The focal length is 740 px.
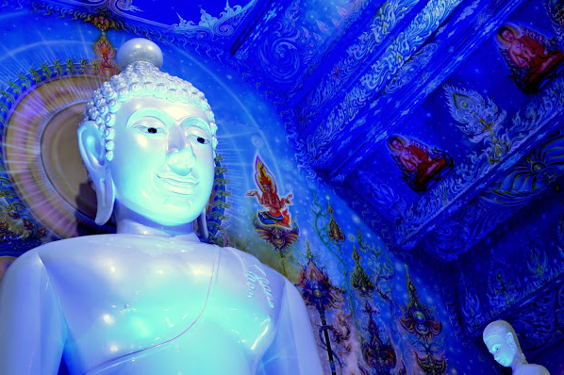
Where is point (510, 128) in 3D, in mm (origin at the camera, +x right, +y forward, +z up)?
(1422, 4632, 366)

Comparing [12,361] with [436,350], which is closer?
[12,361]

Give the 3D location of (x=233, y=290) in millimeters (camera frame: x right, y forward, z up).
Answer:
(-215, 3294, -457)

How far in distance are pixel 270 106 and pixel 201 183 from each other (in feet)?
6.08

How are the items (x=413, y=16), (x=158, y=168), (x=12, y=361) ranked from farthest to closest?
(x=413, y=16)
(x=158, y=168)
(x=12, y=361)

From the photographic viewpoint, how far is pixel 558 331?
15.6 feet

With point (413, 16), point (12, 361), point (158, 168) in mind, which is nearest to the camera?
point (12, 361)

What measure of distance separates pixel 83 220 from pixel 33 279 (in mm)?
1104

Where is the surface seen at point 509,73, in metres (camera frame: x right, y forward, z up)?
(1.41, 4.62, 0.70)

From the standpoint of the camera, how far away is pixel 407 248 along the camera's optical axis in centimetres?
529

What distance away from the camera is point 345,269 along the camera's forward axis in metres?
4.87

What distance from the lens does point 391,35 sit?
4720 millimetres

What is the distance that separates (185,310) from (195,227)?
1.15 m

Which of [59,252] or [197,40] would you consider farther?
[197,40]

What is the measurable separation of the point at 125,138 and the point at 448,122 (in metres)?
2.28

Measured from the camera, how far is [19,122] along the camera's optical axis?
412cm

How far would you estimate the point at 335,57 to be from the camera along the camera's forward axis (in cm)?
506

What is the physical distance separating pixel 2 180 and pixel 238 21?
2.04 metres

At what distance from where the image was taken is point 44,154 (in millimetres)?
4124

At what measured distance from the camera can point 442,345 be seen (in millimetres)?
4976

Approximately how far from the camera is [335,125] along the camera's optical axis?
16.8 feet

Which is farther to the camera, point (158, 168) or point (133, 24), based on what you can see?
point (133, 24)

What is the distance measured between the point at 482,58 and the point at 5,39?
290cm
